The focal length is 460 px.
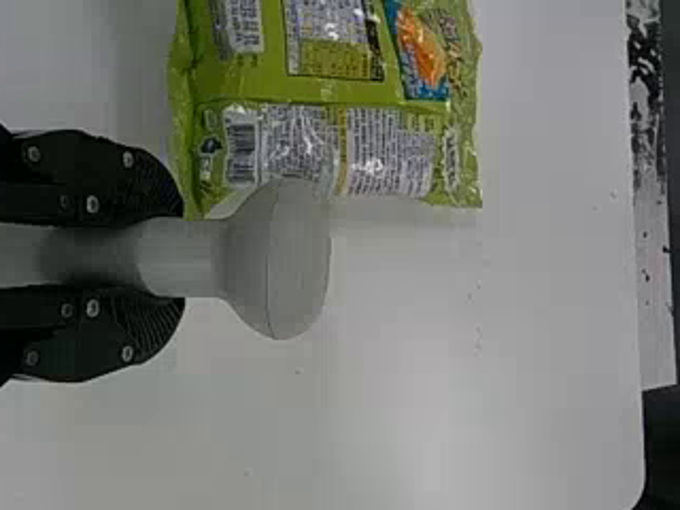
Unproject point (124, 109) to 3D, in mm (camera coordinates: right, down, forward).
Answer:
(-134, -90, 281)

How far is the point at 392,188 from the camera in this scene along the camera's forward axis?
316 mm

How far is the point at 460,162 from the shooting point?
36.3cm

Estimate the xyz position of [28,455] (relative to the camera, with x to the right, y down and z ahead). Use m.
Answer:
(-0.175, 0.113, 0.253)

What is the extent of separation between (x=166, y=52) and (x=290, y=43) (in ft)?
0.284

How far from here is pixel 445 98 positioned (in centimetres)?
33.2

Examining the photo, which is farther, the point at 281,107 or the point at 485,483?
the point at 485,483

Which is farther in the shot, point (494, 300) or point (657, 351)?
point (657, 351)

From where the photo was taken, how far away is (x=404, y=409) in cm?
36.2

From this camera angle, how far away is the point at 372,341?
0.352 meters

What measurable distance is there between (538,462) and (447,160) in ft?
0.941

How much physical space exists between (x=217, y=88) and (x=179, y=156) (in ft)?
0.149

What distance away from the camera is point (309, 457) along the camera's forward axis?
0.326 metres

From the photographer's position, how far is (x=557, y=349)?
0.436 meters

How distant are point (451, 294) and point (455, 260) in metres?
0.029

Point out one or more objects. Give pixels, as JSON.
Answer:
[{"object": "scanner", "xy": [281, 260]}]

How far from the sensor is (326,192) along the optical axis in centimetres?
30.1
